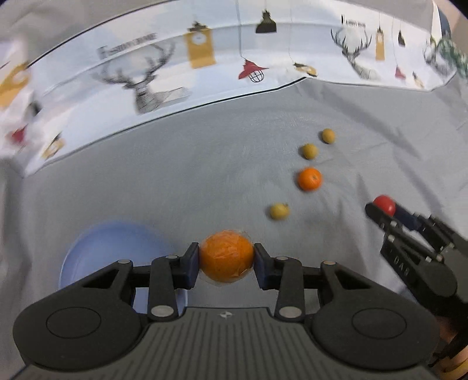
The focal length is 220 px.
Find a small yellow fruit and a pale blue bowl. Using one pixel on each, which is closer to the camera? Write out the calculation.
Small yellow fruit: at (279, 210), depth ~ 28.9 cm
Pale blue bowl: at (96, 248), depth ~ 25.4 cm
Compare the depths: 25.4 < 28.9
Closer to the camera: pale blue bowl
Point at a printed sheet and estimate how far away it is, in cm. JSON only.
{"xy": [204, 73], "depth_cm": 42.0}
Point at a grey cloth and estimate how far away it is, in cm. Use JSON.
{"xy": [181, 175], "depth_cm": 32.0}
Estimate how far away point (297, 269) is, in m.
0.093
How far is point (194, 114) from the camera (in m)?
0.373
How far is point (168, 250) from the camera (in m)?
0.249
